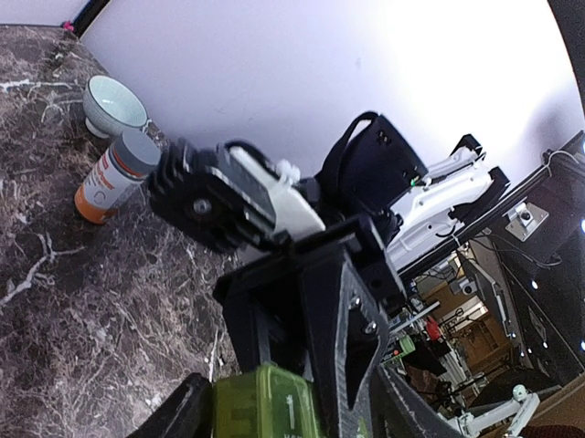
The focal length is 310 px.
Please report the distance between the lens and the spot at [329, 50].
Looks like 57.0 cm.
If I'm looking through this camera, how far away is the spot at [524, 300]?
Somewhere near 472.7 cm.
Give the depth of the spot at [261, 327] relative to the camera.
It's about 14.6 cm away.
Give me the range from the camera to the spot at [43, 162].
Somewhere near 28.4 cm.
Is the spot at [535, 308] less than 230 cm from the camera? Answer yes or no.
no
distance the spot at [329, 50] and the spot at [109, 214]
roughly 51.3 cm
